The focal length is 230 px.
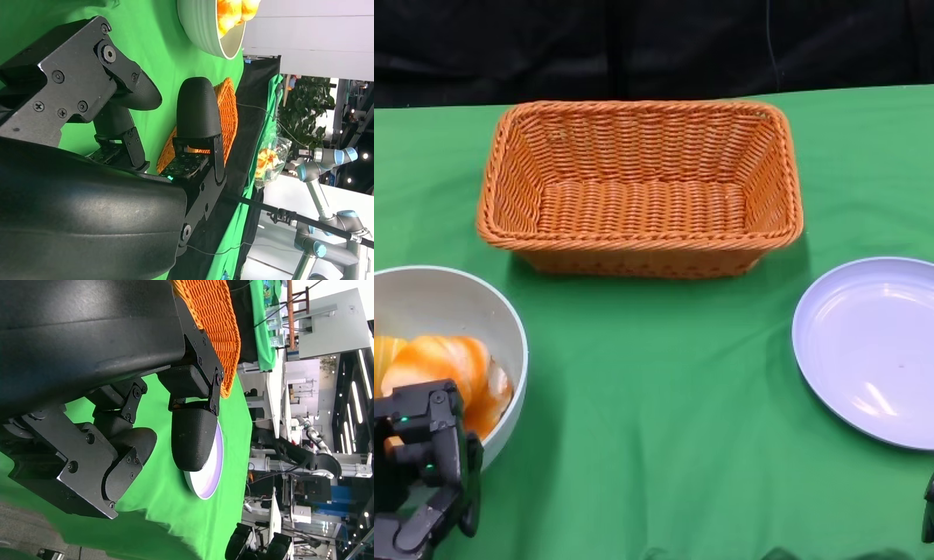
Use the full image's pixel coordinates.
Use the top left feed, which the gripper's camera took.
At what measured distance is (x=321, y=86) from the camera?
4.248m

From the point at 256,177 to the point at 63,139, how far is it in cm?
95.9

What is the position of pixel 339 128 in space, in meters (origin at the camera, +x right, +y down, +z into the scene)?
(3.812, -0.275, 5.717)

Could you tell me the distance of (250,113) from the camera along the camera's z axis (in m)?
1.114

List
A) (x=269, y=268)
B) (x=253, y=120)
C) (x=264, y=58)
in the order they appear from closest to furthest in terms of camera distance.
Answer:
(x=253, y=120) → (x=264, y=58) → (x=269, y=268)

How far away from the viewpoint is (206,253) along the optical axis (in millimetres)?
837

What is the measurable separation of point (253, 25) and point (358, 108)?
486.1 cm

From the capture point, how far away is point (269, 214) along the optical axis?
4.801 feet

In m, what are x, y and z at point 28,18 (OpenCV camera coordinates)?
(-0.148, -0.111, 0.207)

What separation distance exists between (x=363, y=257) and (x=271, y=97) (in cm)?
120.5

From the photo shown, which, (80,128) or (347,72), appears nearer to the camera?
(80,128)

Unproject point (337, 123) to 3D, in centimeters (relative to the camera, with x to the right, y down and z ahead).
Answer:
(376.1, -40.9, 573.1)

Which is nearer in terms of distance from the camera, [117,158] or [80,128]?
[117,158]

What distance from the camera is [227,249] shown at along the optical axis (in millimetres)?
879

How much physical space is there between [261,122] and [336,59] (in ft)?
5.793

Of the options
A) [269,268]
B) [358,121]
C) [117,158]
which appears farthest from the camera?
[358,121]

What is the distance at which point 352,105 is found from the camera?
5.632 metres

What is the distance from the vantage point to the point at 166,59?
41.4cm

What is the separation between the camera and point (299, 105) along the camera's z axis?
4231mm

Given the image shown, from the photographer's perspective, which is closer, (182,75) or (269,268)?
(182,75)

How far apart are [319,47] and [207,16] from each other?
93.08 inches

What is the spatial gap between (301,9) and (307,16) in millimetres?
79

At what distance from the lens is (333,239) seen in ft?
5.050
